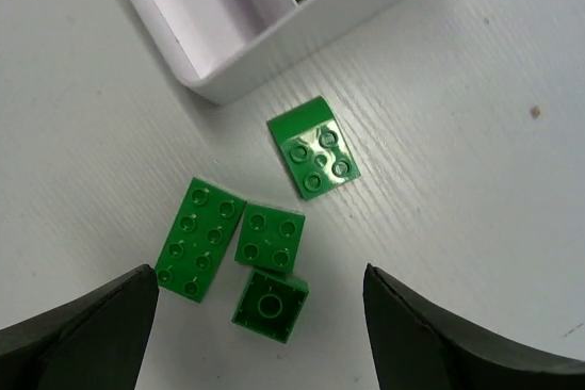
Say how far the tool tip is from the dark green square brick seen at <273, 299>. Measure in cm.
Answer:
The distance separating the dark green square brick seen at <273, 299> from the fingertips is 7.6 centimeters.
